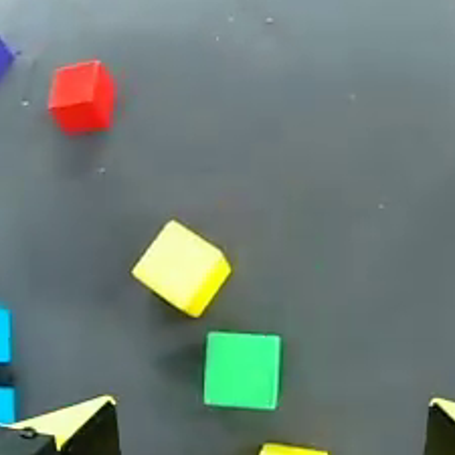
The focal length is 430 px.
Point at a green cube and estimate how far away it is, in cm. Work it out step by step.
Pixel: (243, 362)
Opposite edges: (205, 369), (277, 372)
Span in pixels = √((277 - 205)² + (372 - 369)²) = 72 px
True span ≈ 3.0 cm
Distance = focal length · true span / span in pixels = 430 · 3.0 / 72 = 17.9 cm
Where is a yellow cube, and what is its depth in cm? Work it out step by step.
Pixel: (185, 269)
Opposite edges: (162, 298), (203, 240)
Span in pixels = √((203 - 162)² + (298 - 240)²) = 71 px
True span ≈ 3.1 cm
Distance = focal length · true span / span in pixels = 430 · 3.1 / 71 = 18.8 cm
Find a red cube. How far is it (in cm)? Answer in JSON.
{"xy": [81, 98], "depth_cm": 21.3}
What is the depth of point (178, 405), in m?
0.19
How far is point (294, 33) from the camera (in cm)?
25.5
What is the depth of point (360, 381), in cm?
19.3
